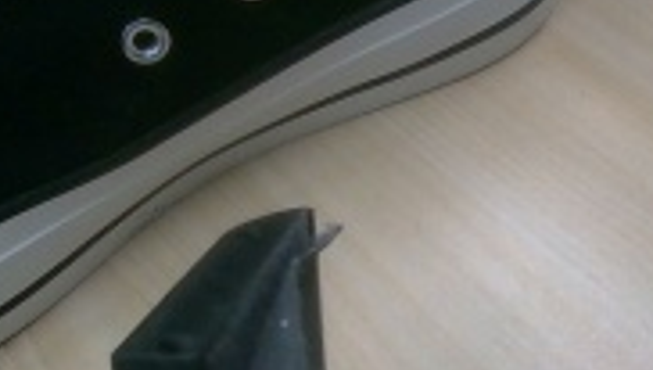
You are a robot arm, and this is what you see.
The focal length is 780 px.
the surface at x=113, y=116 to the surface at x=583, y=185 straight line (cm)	10
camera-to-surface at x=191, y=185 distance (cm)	18
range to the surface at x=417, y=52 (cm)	18
